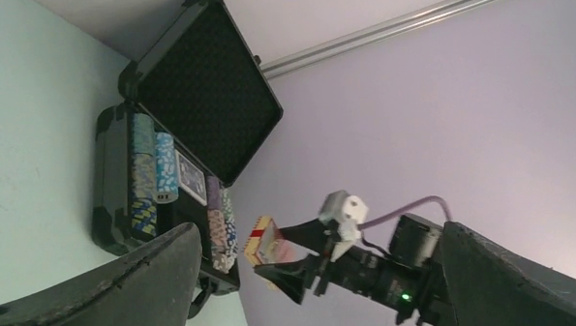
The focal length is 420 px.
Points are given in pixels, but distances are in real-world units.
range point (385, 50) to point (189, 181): 53cm
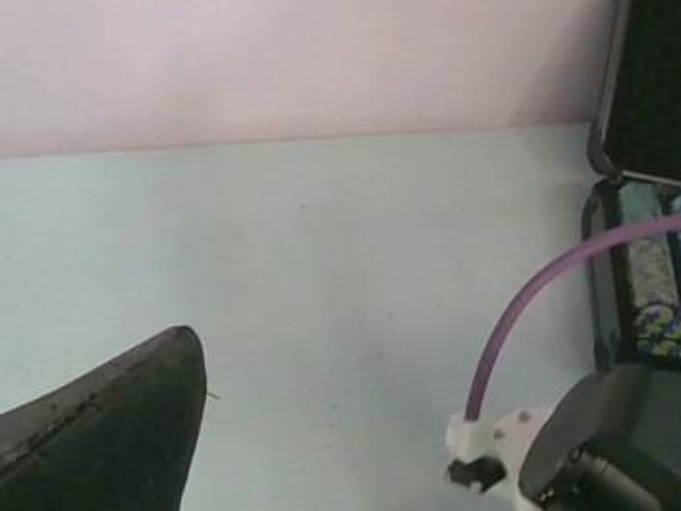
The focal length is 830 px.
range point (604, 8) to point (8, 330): 58cm
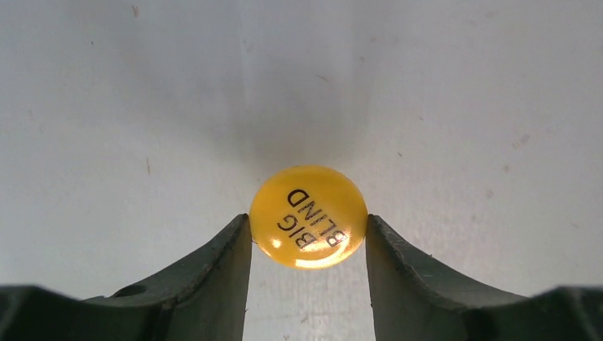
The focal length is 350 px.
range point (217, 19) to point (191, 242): 11cm
